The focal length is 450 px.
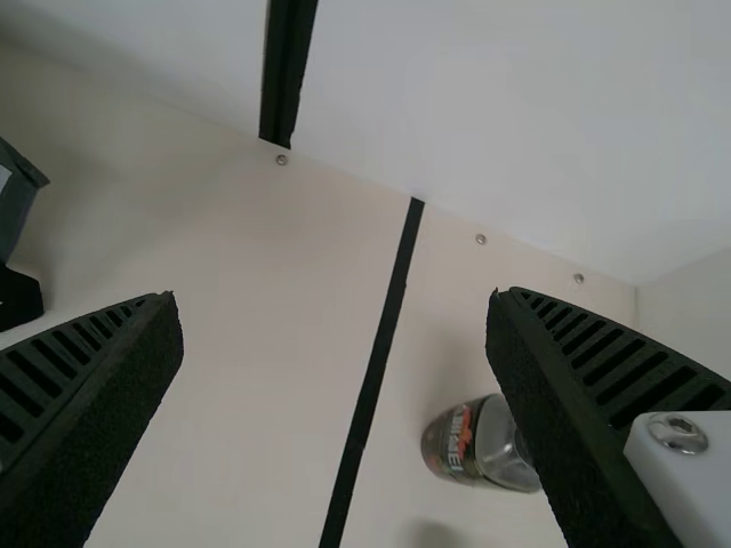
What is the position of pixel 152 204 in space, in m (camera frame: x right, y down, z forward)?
(-0.219, -0.070, 0.457)

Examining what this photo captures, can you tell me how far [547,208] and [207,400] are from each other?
0.407m

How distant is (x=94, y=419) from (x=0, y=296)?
1.237 ft

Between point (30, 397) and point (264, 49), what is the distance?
0.411m

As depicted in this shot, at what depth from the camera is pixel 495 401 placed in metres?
0.343

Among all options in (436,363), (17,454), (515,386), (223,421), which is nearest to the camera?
(17,454)

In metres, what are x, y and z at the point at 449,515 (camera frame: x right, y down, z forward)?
(0.078, 0.227, 0.418)

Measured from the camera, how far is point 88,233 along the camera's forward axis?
42.9 centimetres

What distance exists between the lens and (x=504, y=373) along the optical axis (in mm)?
104

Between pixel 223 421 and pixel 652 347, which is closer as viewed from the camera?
pixel 652 347

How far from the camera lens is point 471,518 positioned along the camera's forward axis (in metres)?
0.421

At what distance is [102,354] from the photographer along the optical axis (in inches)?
3.40

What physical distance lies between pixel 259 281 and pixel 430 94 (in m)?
0.244

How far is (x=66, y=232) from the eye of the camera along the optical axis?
42.4cm

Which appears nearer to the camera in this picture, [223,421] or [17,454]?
[17,454]

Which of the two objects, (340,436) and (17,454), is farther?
(340,436)

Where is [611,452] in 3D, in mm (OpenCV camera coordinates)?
(35, 26, 64)

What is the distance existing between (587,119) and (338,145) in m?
0.251

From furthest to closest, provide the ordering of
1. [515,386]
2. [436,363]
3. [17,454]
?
[436,363] > [515,386] > [17,454]

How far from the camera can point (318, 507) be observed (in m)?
0.390

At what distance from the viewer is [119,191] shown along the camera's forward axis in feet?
1.487

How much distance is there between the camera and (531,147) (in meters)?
0.434

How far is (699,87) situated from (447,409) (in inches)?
13.78
